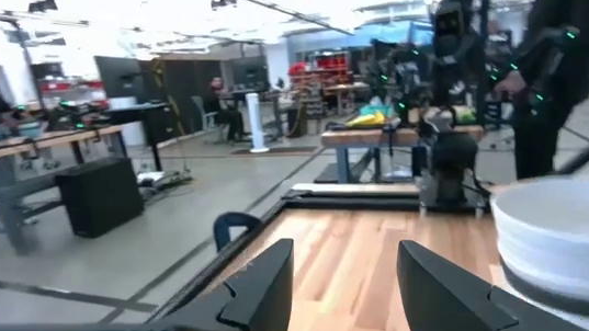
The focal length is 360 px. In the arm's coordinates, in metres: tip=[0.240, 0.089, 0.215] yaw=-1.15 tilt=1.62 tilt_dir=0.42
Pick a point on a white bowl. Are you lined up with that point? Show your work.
White bowl: pixel (581, 226)
Going straight down, the gripper lands: below the picture
Error right in the picture: about 0.211 m
Error up in the picture: about 0.188 m
Picture right, in the arm's axes = (cos(yaw), sin(yaw)) = (cos(-1.15), sin(-1.15)) = (0.408, -0.913)
Picture up, in the arm's axes = (-sin(yaw), cos(yaw)) = (0.913, 0.408)
Move = error right * picture right + error up * picture up = 0.211 * (0.408, -0.913) + 0.188 * (0.913, 0.408) = (0.258, -0.116) m
Target = tip + move = (0.240, 0.089) + (0.258, -0.116) = (0.498, -0.027) m
Length of the move = sqrt(0.258^2 + (-0.116)^2) = 0.283 m
Lined up (within 0.02 m)? 0.283 >= 0.02, so no
